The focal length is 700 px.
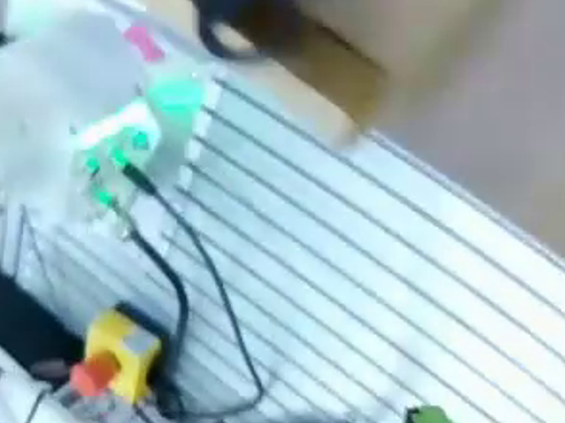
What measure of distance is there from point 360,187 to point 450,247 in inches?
3.30

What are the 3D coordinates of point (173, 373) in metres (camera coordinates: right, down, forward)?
(-0.116, 0.177, 0.742)

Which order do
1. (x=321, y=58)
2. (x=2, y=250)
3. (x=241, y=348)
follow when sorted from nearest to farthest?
1. (x=321, y=58)
2. (x=241, y=348)
3. (x=2, y=250)

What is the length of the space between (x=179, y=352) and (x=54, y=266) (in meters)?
0.185

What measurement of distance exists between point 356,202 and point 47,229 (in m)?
0.383

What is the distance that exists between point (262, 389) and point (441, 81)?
1.434 ft

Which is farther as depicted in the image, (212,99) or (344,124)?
(212,99)

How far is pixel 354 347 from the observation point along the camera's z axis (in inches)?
24.10

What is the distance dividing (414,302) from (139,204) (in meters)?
0.270

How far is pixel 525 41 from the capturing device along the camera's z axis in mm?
298

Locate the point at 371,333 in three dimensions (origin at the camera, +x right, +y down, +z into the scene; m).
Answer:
(0.078, 0.103, 0.595)

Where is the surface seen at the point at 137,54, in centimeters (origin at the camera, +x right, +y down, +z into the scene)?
(-12.1, -13.6, 58.4)

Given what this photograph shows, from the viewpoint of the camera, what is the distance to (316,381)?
649 millimetres

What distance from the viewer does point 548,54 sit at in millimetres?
296

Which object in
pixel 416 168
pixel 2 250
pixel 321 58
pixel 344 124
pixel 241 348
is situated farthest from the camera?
pixel 2 250

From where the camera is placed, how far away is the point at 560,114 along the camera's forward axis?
304 mm

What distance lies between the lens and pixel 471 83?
32.0 centimetres

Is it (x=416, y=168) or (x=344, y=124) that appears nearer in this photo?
(x=344, y=124)

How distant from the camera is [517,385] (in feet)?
1.770

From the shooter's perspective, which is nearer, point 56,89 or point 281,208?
point 56,89

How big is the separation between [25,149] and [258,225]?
210 millimetres

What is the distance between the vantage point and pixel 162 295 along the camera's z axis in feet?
2.302

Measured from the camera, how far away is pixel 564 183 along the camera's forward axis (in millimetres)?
315
